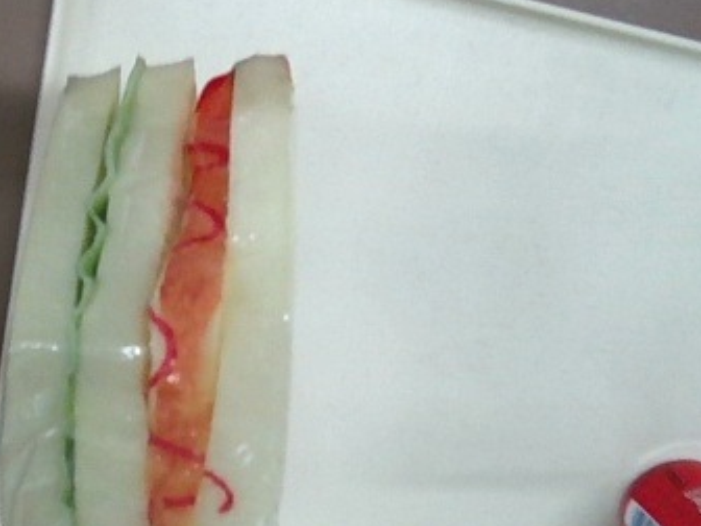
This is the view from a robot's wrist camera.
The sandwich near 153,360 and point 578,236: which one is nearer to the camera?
The sandwich near 153,360
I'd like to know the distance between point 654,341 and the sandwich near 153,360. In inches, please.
11.1 in
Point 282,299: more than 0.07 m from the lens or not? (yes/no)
Yes
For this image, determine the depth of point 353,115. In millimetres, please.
312 mm
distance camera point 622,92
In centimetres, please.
32.7 cm
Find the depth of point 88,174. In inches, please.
5.5 in
